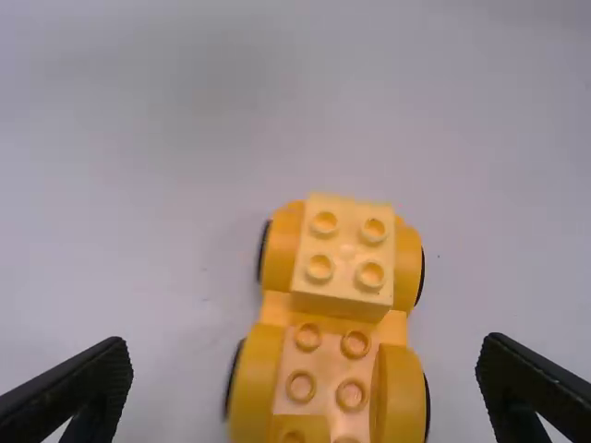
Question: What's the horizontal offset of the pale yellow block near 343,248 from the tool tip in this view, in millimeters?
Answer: Right 13 millimeters.

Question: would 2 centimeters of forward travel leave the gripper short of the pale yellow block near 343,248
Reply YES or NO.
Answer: YES.

